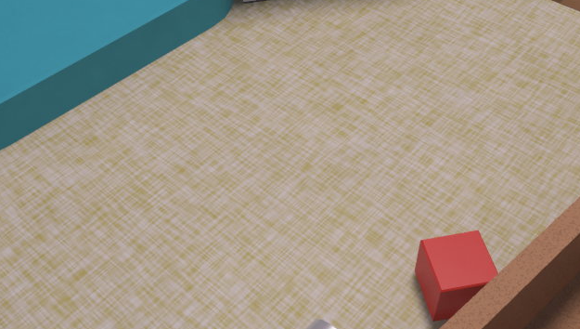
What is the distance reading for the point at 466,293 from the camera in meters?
0.350

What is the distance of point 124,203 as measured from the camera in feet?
1.406

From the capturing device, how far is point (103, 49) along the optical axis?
47.6cm

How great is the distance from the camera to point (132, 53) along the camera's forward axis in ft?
1.633

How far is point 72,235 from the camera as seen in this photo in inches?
16.27

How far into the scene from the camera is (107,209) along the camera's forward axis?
426 mm

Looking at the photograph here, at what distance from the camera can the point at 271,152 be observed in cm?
45.2

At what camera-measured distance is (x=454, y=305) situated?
0.358 m

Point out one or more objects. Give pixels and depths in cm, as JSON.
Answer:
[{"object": "cube", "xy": [452, 271], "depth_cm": 35.1}]

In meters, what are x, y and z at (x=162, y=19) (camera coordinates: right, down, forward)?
(-0.095, -0.108, 0.501)

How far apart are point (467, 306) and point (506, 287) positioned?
0.020 meters

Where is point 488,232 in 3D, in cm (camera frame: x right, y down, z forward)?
(11.8, 4.0, 40.5)
